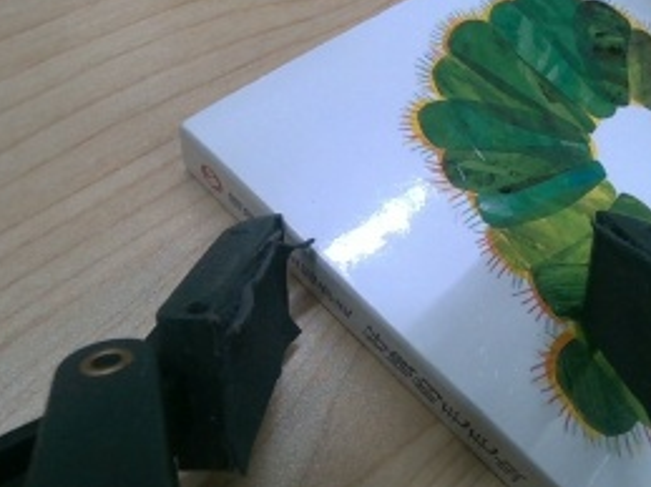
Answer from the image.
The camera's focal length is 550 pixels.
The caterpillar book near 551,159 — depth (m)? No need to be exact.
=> 0.12m
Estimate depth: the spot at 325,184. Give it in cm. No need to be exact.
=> 11cm
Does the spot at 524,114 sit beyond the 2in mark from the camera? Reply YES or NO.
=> YES
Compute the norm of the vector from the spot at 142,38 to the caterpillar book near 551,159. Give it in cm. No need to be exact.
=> 10cm
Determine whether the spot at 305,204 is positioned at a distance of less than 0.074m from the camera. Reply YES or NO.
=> NO
